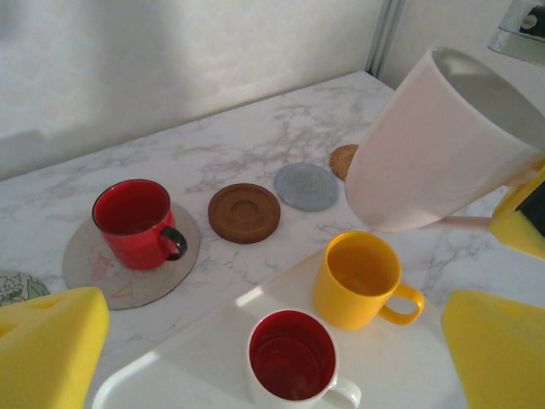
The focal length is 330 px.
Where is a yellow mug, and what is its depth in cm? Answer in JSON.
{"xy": [358, 277], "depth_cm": 42.4}
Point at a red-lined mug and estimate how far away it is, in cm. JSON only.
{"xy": [294, 358], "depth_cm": 36.6}
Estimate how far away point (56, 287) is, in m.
0.412
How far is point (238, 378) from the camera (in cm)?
35.6
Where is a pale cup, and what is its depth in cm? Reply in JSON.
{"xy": [426, 153], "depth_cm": 17.0}
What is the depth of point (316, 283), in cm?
39.0
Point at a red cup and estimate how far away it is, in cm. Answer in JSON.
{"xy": [132, 223], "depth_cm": 45.9}
